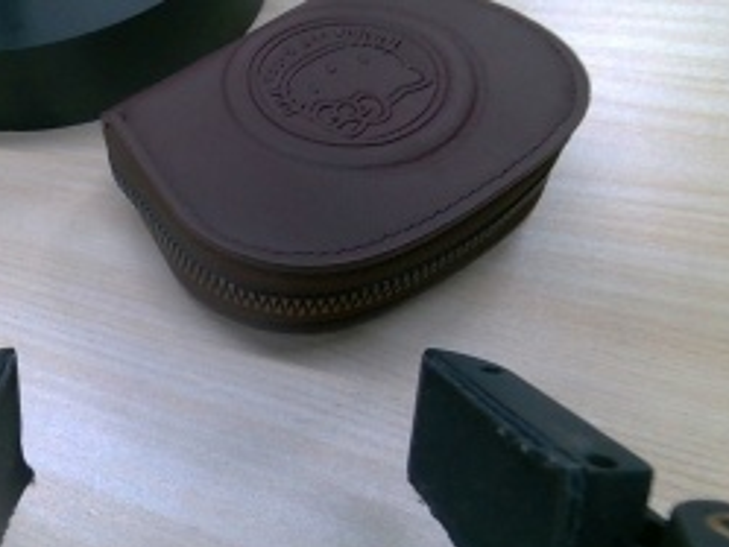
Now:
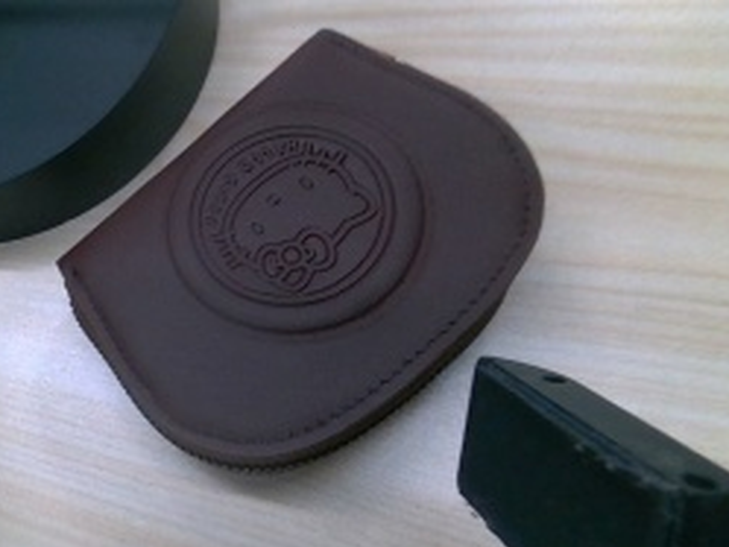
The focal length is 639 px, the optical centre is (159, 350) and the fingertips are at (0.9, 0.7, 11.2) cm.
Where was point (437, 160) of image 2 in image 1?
[489, 50]
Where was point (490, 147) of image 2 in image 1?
[538, 46]
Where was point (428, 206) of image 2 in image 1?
[481, 81]
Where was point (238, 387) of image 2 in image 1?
[287, 208]
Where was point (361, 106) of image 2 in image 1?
[416, 8]
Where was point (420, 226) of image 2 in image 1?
[472, 96]
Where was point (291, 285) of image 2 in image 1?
[346, 131]
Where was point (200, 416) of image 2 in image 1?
[246, 231]
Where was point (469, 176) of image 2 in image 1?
[519, 64]
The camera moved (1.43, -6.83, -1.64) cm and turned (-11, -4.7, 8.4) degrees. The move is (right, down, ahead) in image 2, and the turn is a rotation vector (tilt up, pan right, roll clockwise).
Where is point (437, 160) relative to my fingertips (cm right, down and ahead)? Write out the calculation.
Match in image 1: (489, 50)
Lens distortion: small
With the camera's turn undone = (489, 50) rotated by (11, 4.7, -8.4) degrees = (542, -198)
Disparity in y = -198 - 160 = -358 px
Pixels from centre = -198 - 350 = -548 px
Depth = (focal length × move down - pixels from centre × move ahead) / disparity = (639 × (-6.83) - (-548) × (-1.64)) / (-358) = (-4364.37 - 898.72) / (-358) = -5263.09 / (-358) = 14.7 cm
Right of the camera = (x - centre x) × depth / focal length = (437 - 159) × 14.7 / 639 = 6.4 cm
Down from the camera = (y - centre y) × depth / focal length = (160 - 350) × 14.7 / 639 = -4.4 cm
Offset = (right, down, depth) - fingertips = (6.4, -4.4, 14.7) - (0.9, 0.7, 11.2) = (5.5, -5.1, 3.5) cm
If I closed now, would that point be between the fingertips? no
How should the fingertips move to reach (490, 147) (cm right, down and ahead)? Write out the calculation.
Match in image 1: (538, 46)
Lens distortion: small
With the camera's turn undone = (538, 46) rotated by (11, 4.7, -8.4) degrees = (603, -216)
Disparity in y = -216 - 147 = -363 px
Pixels from centre = -216 - 350 = -566 px
Depth = (focal length × move down - pixels from centre × move ahead) / disparity = (639 × (-6.83) - (-566) × (-1.64)) / (-363) = (-4364.37 - 928.24) / (-363) = -5292.61 / (-363) = 14.6 cm
Right of the camera = (x - centre x) × depth / focal length = (490 - 159) × 14.6 / 639 = 7.6 cm
Down from the camera = (y - centre y) × depth / focal length = (147 - 350) × 14.6 / 639 = -4.6 cm
Offset = (right, down, depth) - fingertips = (7.6, -4.6, 14.6) - (0.9, 0.7, 11.2) = (6.7, -5.3, 3.4) cm
If I closed now, would that point be between the fingertips? no
